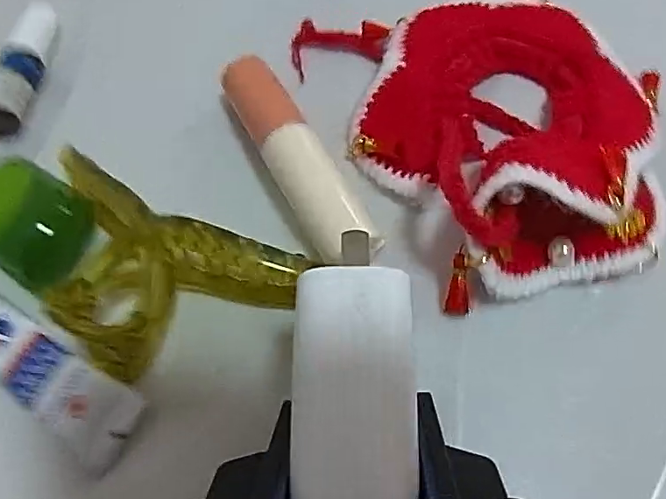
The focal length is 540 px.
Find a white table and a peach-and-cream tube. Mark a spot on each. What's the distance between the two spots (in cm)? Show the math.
White table: at (571, 420), depth ≈ 13.4 cm
Peach-and-cream tube: at (297, 160), depth ≈ 15.3 cm
Gap across the image ≈ 10.4 cm
Depth gap = 15.3 - 13.4 = 1.9 cm
Straight-line distance = √(gap across the image² + depth gap²) = √(10.4² + 1.9²) = 10.6 cm
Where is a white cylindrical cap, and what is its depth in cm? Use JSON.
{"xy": [350, 405], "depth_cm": 9.3}
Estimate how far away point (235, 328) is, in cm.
15.0
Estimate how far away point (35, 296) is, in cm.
15.6
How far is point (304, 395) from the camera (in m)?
0.095
